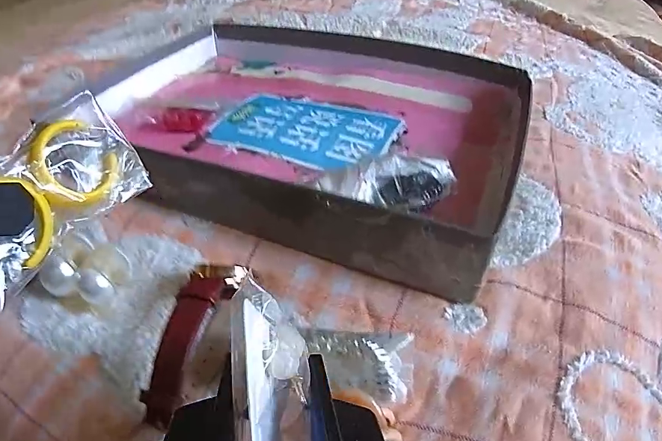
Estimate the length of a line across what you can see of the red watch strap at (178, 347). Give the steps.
Physical size ≈ 6.3 cm
Edges: (145, 415), (214, 277)
Apparent size = √((214 − 145)² + (415 − 277)²) = 154 px
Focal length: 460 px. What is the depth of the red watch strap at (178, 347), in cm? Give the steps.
Distance from the camera = focal length × physical size / apparent size = 460 × 6.3 / 154 = 18.8 cm
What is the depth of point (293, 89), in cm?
36.2
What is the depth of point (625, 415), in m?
0.14
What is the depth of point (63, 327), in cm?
20.8
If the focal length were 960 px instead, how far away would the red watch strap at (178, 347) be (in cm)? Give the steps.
Distance from the camera = focal length × physical size / apparent size = 960 × 6.3 / 154 = 39.3 cm
